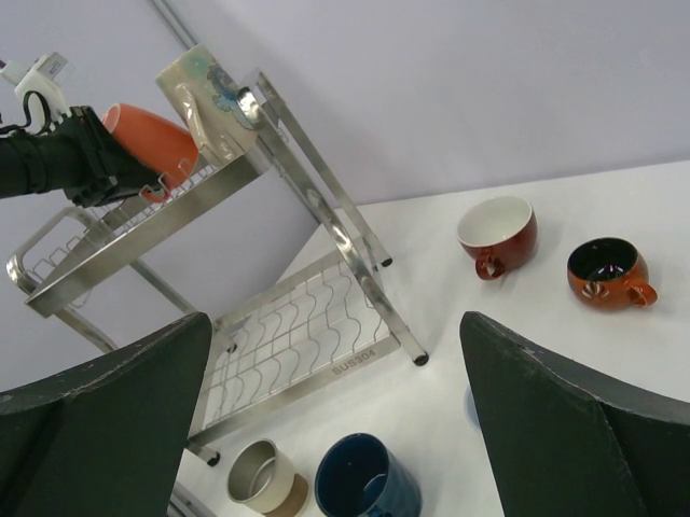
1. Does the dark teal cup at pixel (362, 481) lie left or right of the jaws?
right
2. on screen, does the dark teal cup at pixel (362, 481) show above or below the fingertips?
below
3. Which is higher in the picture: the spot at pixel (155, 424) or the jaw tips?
the jaw tips
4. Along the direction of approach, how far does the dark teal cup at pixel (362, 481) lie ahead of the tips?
3.7 centimetres
